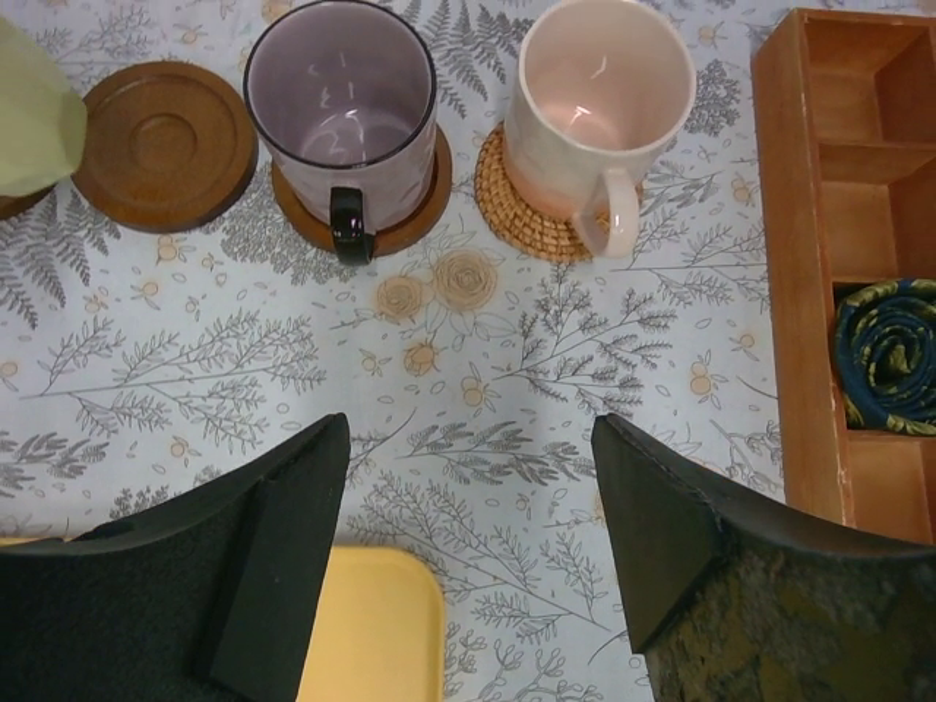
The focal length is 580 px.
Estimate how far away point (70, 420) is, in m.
0.319
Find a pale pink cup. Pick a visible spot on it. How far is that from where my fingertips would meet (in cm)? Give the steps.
Where the fingertips would meet: pixel (470, 429), depth ≈ 14.9 cm
Pale pink cup: pixel (606, 79), depth ≈ 31.8 cm
Forward = object depth - fingertip depth = 31.8 - 14.9 = 16.9 cm
Right of the fingertips ≈ 7.5 cm
Down from the fingertips ≈ -17.4 cm
Distance = √(forward² + right² + down²) = √(16.9² + 7.5² + (-17.4)²) = 25.4 cm
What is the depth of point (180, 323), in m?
0.333
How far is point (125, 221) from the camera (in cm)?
32.9
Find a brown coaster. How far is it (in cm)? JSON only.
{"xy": [170, 145], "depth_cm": 34.3}
